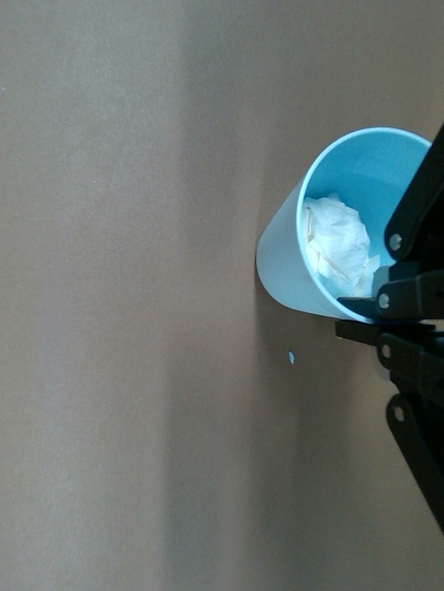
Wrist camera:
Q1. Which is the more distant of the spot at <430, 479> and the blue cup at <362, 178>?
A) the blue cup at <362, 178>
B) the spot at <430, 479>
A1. A) the blue cup at <362, 178>

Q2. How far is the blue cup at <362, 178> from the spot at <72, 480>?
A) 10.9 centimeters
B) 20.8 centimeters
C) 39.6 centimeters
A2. B) 20.8 centimeters

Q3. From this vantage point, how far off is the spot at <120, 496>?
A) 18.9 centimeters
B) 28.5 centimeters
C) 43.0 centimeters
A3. A) 18.9 centimeters

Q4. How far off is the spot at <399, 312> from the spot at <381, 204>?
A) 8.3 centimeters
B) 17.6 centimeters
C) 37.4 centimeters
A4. A) 8.3 centimeters

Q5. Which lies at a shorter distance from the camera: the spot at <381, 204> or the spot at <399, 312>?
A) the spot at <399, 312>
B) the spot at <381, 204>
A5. A) the spot at <399, 312>

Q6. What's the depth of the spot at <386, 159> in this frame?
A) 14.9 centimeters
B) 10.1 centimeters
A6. A) 14.9 centimeters

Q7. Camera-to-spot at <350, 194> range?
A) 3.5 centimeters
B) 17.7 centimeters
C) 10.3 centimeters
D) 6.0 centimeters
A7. B) 17.7 centimeters

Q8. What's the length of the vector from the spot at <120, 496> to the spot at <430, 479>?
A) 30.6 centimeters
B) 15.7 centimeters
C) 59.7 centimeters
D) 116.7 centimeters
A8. B) 15.7 centimeters

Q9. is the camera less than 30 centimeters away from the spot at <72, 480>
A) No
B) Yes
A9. B) Yes

